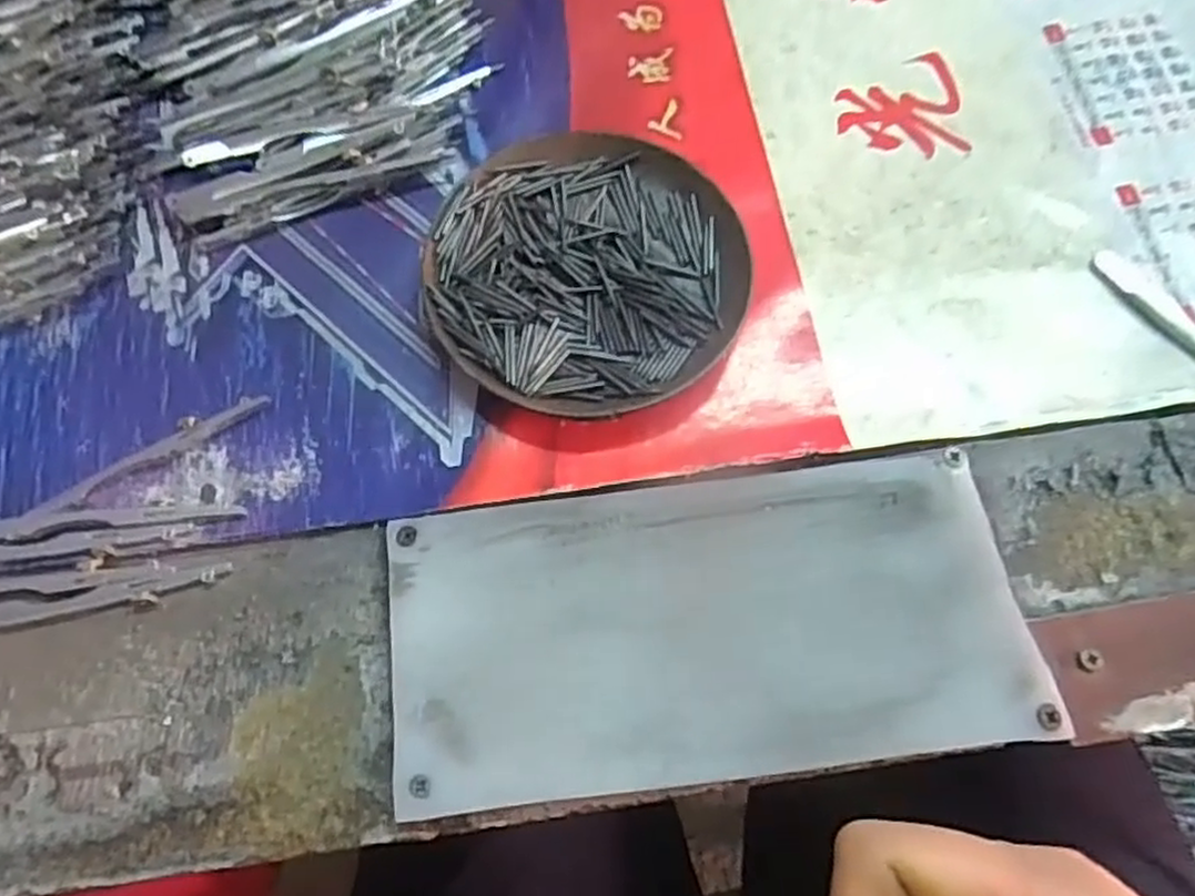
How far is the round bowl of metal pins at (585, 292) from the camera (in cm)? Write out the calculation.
Opposite edges: (420, 276), (752, 276)
Actual size ≈ 12.4 cm
Apparent size = 752 - 420 = 332 px
Focal length ≈ 810 px
Depth = focal length × actual size / apparent size = 810 × 12.4 / 332 = 30.3 cm
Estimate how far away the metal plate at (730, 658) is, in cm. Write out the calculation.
Opposite edges: (390, 671), (1014, 594)
Actual size ≈ 20.1 cm
Apparent size = √((1014 - 390)² + (671 - 594)²) = 629 px
Depth = focal length × actual size / apparent size = 810 × 20.1 / 629 = 25.9 cm
